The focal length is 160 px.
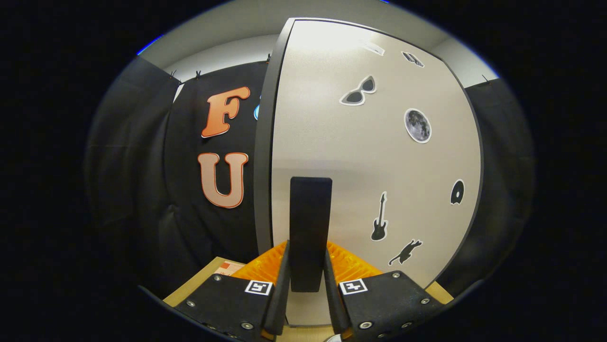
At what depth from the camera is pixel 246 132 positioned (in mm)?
683

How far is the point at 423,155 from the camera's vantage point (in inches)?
5.77

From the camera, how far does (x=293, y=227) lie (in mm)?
124

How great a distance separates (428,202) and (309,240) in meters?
0.16

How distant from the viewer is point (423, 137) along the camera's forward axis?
14.4 cm

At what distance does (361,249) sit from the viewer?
15.8 centimetres

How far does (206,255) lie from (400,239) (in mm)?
1095

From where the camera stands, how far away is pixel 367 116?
0.482ft

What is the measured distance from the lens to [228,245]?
2.447 feet

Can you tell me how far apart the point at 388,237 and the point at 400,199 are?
0.178 ft

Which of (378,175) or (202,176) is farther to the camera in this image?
(202,176)

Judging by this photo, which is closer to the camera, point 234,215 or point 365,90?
point 365,90

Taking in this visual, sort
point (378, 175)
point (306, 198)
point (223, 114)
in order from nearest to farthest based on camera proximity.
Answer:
point (306, 198), point (378, 175), point (223, 114)

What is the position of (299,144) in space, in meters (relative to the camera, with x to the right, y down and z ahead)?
(-0.008, -0.038, 0.152)

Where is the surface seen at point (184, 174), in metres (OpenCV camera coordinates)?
(-0.723, -0.019, 0.703)

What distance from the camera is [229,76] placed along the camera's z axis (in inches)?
27.03

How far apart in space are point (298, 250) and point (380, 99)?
0.658ft

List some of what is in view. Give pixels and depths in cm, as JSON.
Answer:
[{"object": "flat rectangular handle", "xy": [311, 228], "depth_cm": 12.3}]
